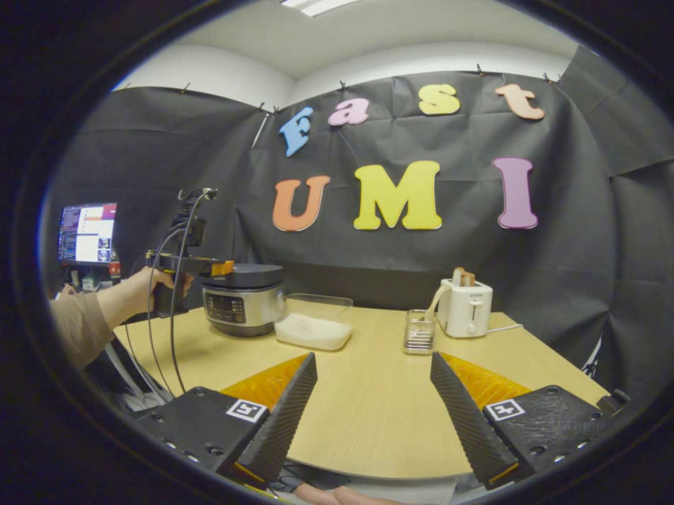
**camera to pixel column 263, row 117 distance pls
A rough figure will do.**
roughly 1.32 m

**Checking: how far is pixel column 460, row 348 from my camera right now? A rough figure will do.**
roughly 0.48 m

**Depth to pixel column 412, row 250, please. A rough figure will do.**
roughly 0.82 m

**Which is the closer of the two, pixel column 240, row 412 or pixel column 406, row 112?**
pixel column 240, row 412

**how far apart pixel column 240, row 412 and pixel column 263, row 117
A rough figure will do.**
roughly 1.78 m

**Who is nearer to the camera, pixel column 233, row 207 or pixel column 533, row 208?**
pixel column 533, row 208

